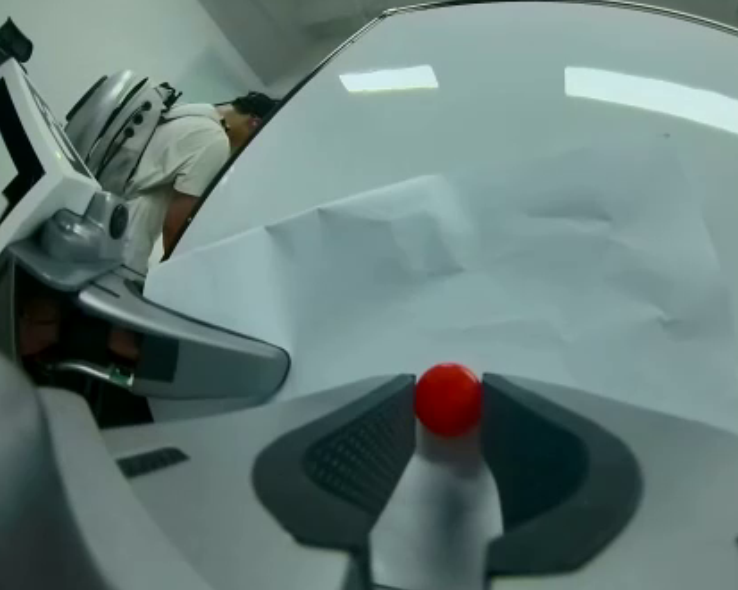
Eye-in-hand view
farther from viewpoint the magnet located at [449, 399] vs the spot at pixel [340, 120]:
The spot at pixel [340, 120].
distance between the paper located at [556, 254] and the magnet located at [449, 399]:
0.08 metres.
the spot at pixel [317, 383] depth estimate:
0.15 metres.
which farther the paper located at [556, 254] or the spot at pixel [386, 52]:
The spot at pixel [386, 52].
